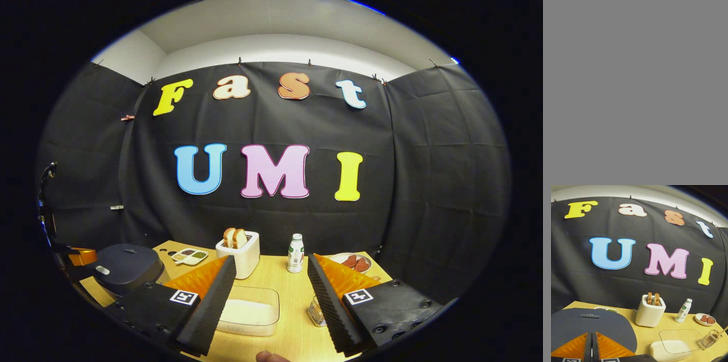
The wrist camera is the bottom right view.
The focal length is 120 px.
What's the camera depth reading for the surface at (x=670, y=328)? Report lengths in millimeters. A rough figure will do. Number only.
635
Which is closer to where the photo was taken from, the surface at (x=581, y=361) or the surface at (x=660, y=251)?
surface at (x=581, y=361)
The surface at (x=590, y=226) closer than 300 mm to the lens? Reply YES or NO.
NO
